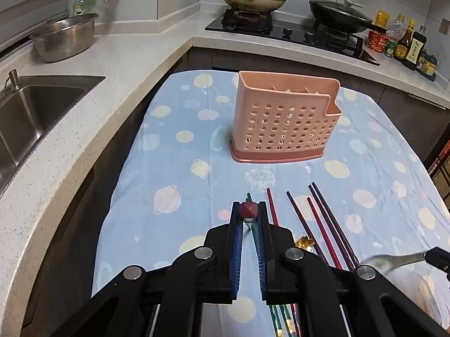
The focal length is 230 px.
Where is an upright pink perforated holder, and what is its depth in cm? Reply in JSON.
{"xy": [282, 122], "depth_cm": 36.4}
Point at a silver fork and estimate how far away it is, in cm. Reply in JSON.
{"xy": [395, 260], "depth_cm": 29.0}
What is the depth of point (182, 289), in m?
0.056
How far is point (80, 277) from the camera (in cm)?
26.9
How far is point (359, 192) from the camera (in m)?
0.396
